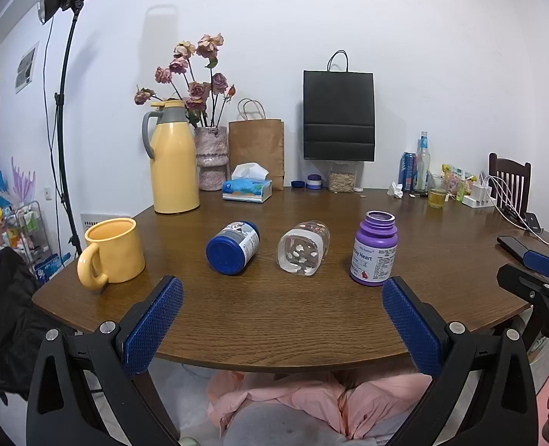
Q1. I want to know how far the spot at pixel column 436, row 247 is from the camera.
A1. 41.1 centimetres.

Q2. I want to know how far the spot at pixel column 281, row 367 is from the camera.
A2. 20.0 centimetres.

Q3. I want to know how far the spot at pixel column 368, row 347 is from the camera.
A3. 21.3 centimetres.

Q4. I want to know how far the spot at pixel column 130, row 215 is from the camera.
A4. 103.6 centimetres.

